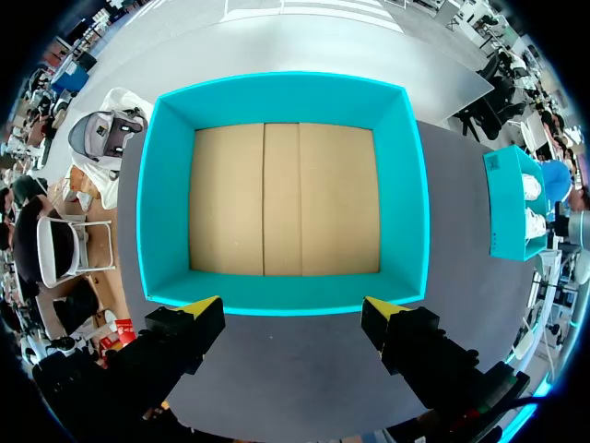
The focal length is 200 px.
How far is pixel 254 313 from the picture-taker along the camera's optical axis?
19.8cm

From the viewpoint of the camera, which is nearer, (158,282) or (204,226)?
(158,282)

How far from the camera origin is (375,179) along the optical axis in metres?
0.333

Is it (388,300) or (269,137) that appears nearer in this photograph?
(388,300)

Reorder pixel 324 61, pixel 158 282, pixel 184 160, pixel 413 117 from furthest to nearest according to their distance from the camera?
pixel 324 61 > pixel 184 160 > pixel 158 282 > pixel 413 117

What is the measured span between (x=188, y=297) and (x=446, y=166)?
563mm

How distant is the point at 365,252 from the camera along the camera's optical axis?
1.090ft

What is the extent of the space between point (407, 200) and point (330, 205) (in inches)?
5.20

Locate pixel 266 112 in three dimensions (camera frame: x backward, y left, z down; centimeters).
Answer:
(-29.0, 4.4, -19.4)

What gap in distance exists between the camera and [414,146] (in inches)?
8.04

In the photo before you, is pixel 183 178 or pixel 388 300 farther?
pixel 183 178

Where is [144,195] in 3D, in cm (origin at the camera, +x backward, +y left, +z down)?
(-20.4, 19.9, -4.2)

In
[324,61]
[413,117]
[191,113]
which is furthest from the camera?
[324,61]

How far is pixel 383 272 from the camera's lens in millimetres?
316

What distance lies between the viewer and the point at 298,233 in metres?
0.331

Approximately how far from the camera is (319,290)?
25.7 centimetres

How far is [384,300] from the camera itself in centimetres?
20.2

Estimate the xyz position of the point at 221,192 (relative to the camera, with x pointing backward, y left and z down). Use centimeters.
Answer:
(-33.0, 12.8, -6.0)

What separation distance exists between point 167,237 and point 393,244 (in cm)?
36.2

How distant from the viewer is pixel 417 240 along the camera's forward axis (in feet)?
0.713

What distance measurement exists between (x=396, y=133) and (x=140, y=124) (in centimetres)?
95.6

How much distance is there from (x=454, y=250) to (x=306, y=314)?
39.4cm

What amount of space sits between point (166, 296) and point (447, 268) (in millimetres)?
543
